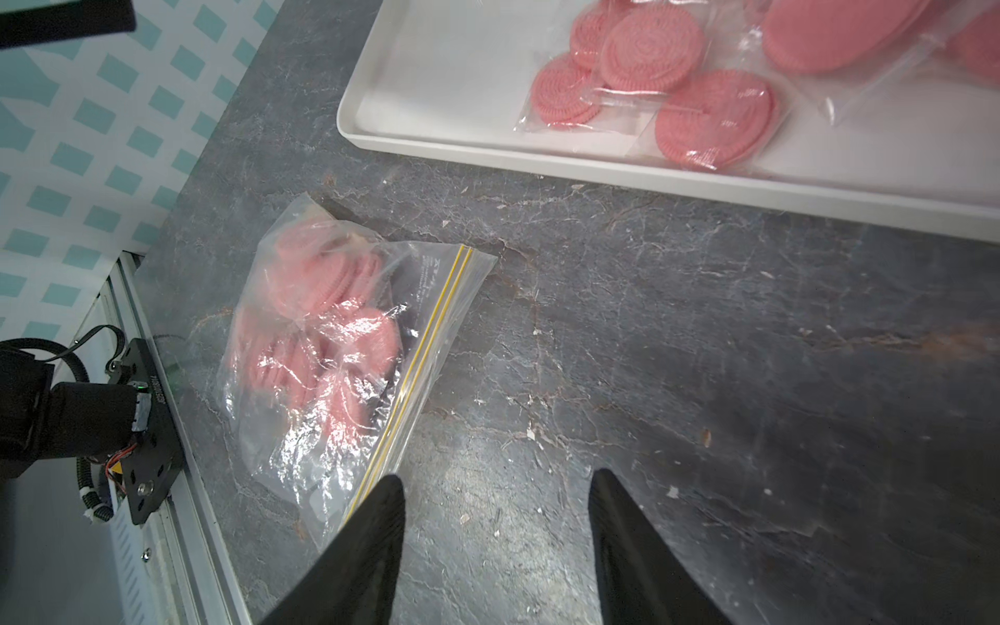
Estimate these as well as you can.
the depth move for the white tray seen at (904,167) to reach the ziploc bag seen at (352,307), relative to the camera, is farther
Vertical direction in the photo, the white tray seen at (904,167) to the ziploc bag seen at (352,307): down.
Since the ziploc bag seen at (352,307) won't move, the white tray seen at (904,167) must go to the left in the image to meet it.
